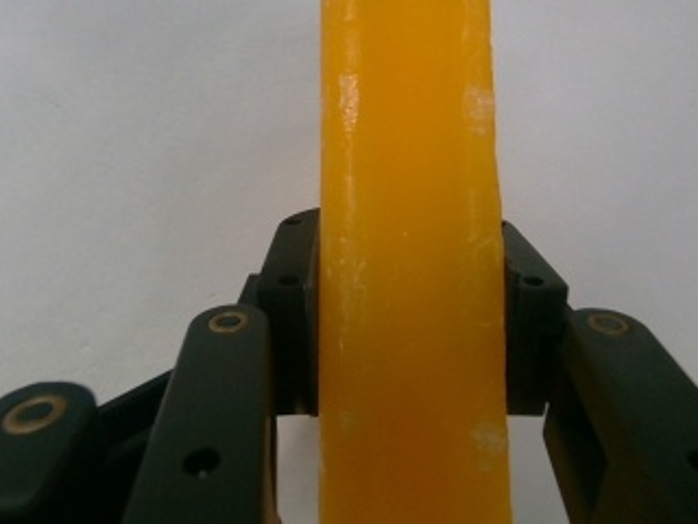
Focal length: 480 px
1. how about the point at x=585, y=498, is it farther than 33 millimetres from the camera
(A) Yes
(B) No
(A)
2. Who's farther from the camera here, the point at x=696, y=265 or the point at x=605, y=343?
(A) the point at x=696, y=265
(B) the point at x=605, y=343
(A)
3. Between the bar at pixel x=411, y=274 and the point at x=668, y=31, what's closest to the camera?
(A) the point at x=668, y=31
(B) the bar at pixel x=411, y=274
(B)
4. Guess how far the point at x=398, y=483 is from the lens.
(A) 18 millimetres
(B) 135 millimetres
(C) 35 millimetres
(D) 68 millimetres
(D)
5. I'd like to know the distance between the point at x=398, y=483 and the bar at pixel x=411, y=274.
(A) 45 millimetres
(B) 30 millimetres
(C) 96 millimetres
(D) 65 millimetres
(B)
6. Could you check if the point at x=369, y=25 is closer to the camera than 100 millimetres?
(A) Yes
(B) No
(A)
